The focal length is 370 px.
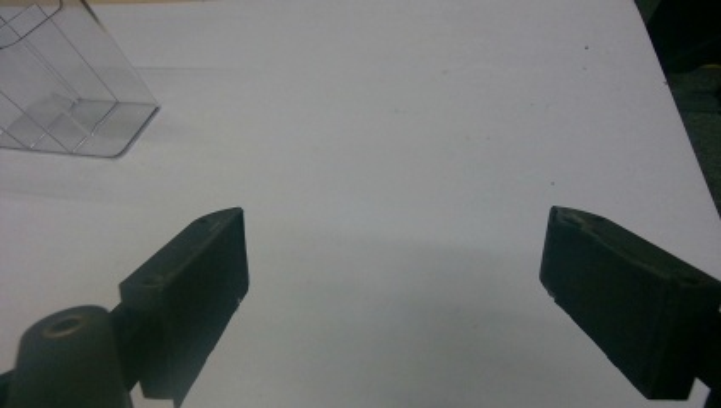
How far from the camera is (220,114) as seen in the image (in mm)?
278

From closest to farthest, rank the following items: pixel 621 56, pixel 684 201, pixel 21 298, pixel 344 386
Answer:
1. pixel 344 386
2. pixel 684 201
3. pixel 21 298
4. pixel 621 56

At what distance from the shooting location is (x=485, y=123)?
0.770ft

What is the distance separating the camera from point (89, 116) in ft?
0.947

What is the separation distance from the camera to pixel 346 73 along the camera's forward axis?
11.23 inches

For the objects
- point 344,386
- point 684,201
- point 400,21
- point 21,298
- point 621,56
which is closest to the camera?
point 344,386

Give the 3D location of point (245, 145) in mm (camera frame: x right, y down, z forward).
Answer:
(-78, -40, 254)

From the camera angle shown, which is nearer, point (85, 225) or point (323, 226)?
point (323, 226)

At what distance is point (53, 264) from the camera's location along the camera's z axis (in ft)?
0.712

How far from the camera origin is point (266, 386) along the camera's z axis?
16.1cm

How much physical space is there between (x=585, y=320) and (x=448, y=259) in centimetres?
10.2

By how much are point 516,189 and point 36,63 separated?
306 millimetres

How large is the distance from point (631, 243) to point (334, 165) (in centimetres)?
17.5

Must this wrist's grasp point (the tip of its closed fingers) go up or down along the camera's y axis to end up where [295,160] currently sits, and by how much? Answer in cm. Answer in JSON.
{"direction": "up", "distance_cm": 3.4}

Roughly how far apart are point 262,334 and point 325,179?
0.095 metres

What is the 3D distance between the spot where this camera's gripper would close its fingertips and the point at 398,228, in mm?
87

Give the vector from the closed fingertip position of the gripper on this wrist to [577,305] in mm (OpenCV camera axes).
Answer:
(41, 17, -28)

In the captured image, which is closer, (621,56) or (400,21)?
(621,56)

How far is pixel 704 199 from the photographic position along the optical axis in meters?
0.184

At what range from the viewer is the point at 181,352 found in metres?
0.068

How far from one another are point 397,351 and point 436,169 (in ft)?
0.348

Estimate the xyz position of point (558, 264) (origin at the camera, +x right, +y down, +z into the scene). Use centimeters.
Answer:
(4.9, 1.5, 9.0)

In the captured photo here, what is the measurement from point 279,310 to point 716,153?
1.265m

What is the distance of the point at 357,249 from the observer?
19.4cm

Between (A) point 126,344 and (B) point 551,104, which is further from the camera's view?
(B) point 551,104

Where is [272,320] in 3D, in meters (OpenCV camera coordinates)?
(-0.042, 0.057, 0.178)

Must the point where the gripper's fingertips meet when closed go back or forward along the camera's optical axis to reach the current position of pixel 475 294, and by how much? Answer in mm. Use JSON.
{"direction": "forward", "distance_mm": 60}
